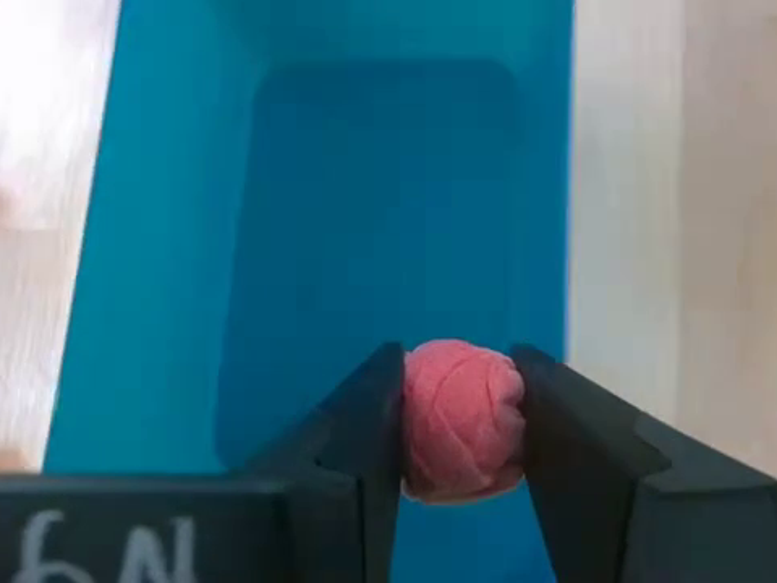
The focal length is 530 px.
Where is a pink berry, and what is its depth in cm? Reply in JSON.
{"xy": [460, 417], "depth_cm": 8.9}
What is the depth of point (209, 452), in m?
0.19
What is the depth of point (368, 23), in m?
0.18
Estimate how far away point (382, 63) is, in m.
0.20
